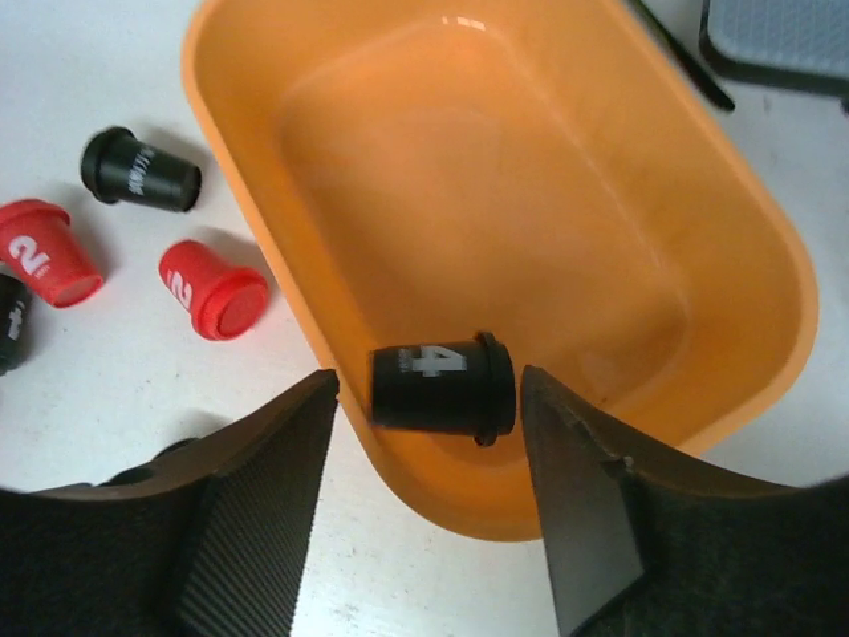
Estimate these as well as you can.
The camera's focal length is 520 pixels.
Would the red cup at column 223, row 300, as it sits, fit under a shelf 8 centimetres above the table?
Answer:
Yes.
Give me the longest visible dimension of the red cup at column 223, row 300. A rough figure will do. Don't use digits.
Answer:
Five centimetres.
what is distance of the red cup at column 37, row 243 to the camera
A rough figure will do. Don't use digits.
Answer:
Twenty-two centimetres.
